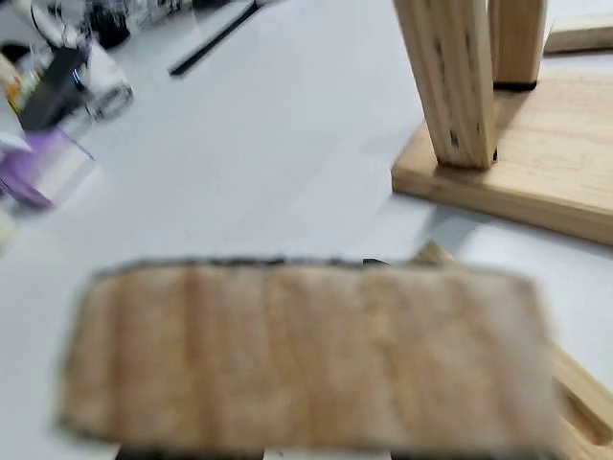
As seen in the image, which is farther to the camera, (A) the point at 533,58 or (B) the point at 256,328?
(A) the point at 533,58

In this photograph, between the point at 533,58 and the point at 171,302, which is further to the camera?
the point at 533,58

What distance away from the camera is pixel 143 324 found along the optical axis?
0.222 feet

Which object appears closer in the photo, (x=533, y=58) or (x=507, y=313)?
(x=507, y=313)

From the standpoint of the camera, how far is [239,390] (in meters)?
0.06

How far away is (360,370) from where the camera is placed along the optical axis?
64 mm

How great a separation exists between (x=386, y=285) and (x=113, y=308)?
0.07 meters

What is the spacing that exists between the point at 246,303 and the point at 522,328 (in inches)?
2.53

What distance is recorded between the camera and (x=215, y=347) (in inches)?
2.61

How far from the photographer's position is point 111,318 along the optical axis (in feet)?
0.22

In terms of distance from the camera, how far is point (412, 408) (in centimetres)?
6.0

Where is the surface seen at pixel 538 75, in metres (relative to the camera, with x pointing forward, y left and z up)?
(0.249, -0.193, 0.150)

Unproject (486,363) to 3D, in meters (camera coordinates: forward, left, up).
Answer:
(0.063, -0.037, -0.025)

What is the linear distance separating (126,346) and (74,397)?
1.8 centimetres

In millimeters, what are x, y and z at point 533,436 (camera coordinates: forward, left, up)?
(56, -43, -36)

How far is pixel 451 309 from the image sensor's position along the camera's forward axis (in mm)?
70

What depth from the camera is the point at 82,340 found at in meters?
0.07

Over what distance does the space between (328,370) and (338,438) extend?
0.01 meters

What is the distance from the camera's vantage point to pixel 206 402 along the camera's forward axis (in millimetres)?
62

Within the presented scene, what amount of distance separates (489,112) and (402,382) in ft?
0.63
